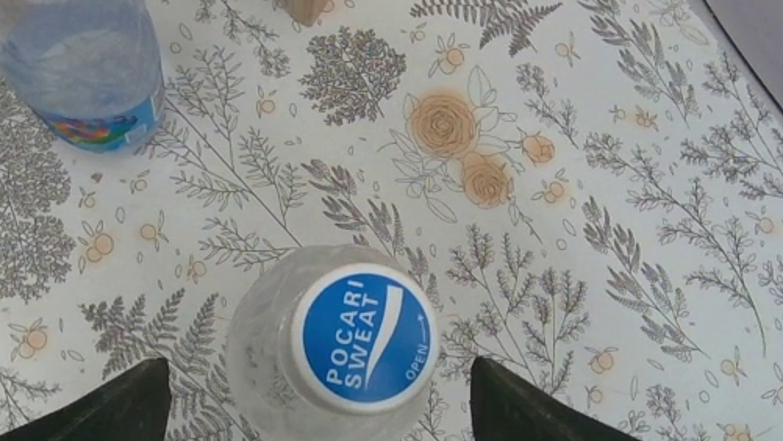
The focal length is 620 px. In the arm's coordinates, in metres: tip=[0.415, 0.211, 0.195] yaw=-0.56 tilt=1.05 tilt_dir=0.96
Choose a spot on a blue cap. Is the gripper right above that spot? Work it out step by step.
Blue cap: pixel (363, 337)
Spot straight below the gripper: (318, 373)
Offset right in the picture ≈ 0.005 m
Offset up in the picture ≈ 0.005 m
Picture right, in the arm's axes = (cos(yaw), sin(yaw)) = (cos(-0.56), sin(-0.56)) = (0.847, -0.531)
Picture up, in the arm's axes = (-sin(yaw), cos(yaw)) = (0.531, 0.847)
Move = offset right * picture right + offset up * picture up = 0.005 * (0.847, -0.531) + 0.005 * (0.531, 0.847) = (0.007, 0.002) m
Target = tip + move = (0.415, 0.211) + (0.007, 0.002) = (0.422, 0.213) m
Length of the move = sqrt(0.007^2 + 0.002^2) = 0.007 m
Lined up (within 0.02 m)? 0.007 < 0.02, so yes
